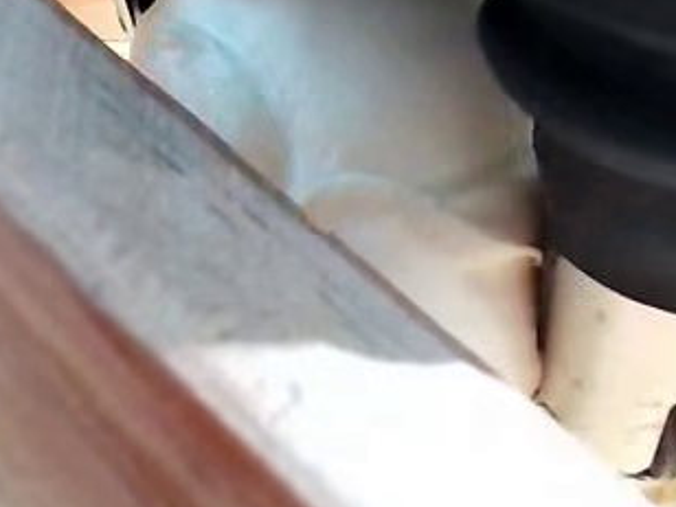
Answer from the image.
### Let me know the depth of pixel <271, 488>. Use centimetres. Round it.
The depth is 5 cm.

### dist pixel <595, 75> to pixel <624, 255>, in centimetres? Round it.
It comes to 2 cm.

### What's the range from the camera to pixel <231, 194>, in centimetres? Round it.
Pixel <231, 194> sits about 6 cm away.

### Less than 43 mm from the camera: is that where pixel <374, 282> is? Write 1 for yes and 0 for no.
0

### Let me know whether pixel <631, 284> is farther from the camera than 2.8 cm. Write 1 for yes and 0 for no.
1

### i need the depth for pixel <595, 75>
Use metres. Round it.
I'd say 0.06 m.

